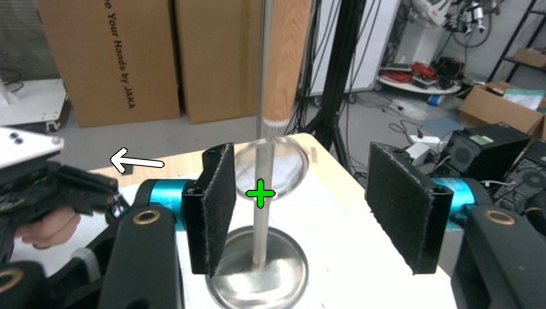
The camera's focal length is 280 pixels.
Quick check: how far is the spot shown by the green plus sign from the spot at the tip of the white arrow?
1.5 m
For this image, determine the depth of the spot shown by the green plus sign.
0.3 m
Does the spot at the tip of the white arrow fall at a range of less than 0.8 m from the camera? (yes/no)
no
